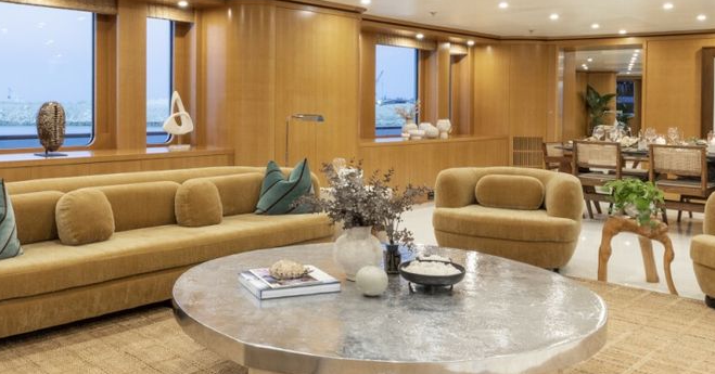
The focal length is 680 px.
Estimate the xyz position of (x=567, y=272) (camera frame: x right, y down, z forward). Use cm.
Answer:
(168, 68, 566)

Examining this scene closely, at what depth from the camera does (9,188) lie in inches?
170

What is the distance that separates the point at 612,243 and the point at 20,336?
544 cm

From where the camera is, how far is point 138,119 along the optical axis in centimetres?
701

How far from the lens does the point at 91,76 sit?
6.96 meters

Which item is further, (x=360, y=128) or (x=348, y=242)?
(x=360, y=128)

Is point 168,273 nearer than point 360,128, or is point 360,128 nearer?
point 168,273

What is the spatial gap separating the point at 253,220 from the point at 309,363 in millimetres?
2839

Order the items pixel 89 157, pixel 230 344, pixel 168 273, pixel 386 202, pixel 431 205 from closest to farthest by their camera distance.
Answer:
pixel 230 344 < pixel 386 202 < pixel 168 273 < pixel 89 157 < pixel 431 205

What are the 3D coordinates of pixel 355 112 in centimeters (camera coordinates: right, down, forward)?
(-3, -92, 837)

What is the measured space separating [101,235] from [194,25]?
399cm

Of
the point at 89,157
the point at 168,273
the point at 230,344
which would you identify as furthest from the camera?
the point at 89,157

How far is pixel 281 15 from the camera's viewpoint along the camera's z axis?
742 cm

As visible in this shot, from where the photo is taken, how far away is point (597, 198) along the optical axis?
827 centimetres

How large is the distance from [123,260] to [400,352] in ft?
7.29

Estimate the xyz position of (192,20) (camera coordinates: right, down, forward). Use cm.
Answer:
(-186, -188, 751)

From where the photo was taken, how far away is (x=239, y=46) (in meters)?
7.26

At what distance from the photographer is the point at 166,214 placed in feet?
16.1

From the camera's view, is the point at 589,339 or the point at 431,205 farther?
the point at 431,205

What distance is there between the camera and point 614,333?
13.5ft

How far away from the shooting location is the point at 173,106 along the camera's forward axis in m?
7.35

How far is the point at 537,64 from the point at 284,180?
768 cm

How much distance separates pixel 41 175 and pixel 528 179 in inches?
163
